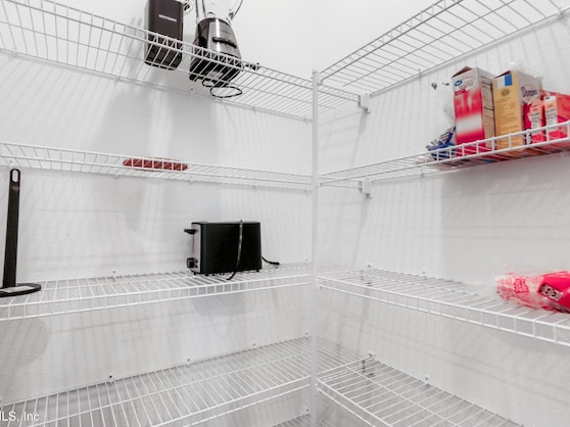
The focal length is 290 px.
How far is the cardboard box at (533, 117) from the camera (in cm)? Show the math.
Endpoints: (534, 99), (538, 142)
True span ≈ 9.5 cm
Span in the image = √((538 − 534)² + (142 − 99)²) = 43 px
Distance from the camera = focal length × true span ÷ span in the image = 290 × 9.5 ÷ 43 = 64.1 cm
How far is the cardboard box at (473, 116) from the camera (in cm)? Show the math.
Endpoints: (470, 67), (476, 153)
True span ≈ 21.2 cm
Span in the image = √((476 − 470)² + (153 − 67)²) = 86 px
Distance from the camera = focal length × true span ÷ span in the image = 290 × 21.2 ÷ 86 = 71.5 cm
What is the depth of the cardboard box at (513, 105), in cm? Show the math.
Endpoints: (515, 70), (520, 146)
True span ≈ 17.7 cm
Span in the image = √((520 − 515)² + (146 − 70)²) = 76 px
Distance from the camera = focal length × true span ÷ span in the image = 290 × 17.7 ÷ 76 = 67.5 cm
